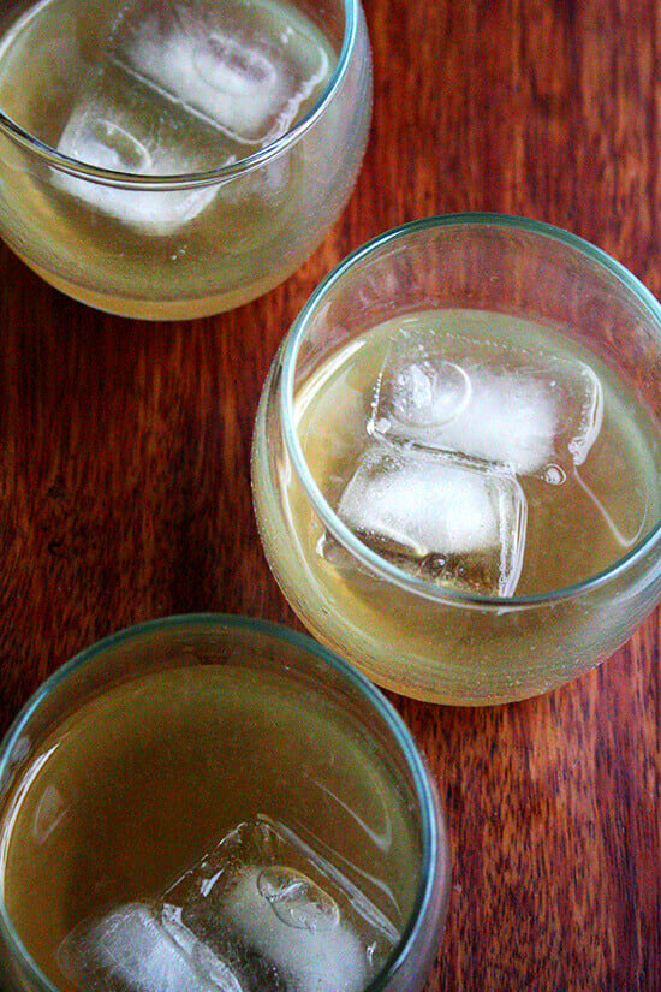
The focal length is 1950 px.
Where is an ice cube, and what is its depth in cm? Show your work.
Location: (488, 405)
Endpoints: (377, 386), (599, 422)
Size in the image = √((599 − 377)² + (422 − 386)²) = 225 px
Actual size ≈ 4.3 cm
Distance = focal length × actual size / size in the image = 1950 × 4.3 / 225 = 37.3 cm
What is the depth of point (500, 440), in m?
0.372
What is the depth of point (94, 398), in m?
0.389
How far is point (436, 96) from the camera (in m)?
0.413
